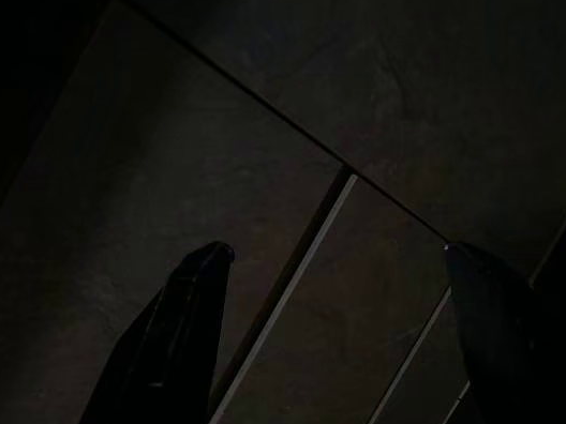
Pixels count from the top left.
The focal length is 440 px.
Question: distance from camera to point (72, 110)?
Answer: Around 23.1 cm.

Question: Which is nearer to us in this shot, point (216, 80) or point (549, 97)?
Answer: Point (216, 80).

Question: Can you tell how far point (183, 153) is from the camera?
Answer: Around 27.0 cm.

